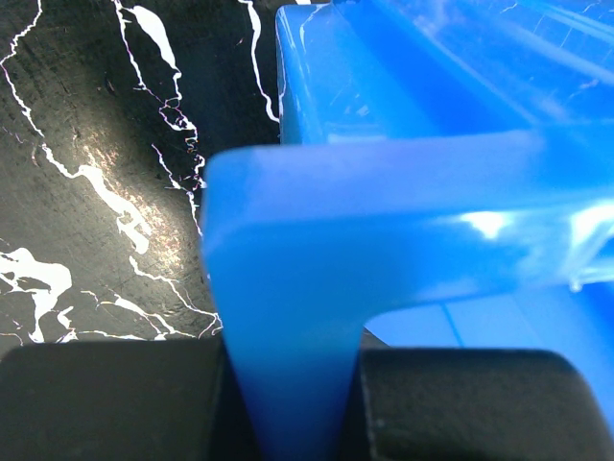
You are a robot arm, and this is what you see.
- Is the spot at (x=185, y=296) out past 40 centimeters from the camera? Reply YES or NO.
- NO.
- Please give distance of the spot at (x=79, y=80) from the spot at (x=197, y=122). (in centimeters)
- 5 centimeters.
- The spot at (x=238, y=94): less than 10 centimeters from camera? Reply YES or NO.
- NO.
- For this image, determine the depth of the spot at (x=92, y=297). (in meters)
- 0.20 meters.
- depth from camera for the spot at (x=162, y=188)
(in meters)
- 0.19 meters.
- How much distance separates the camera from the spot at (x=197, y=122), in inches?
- 7 inches.
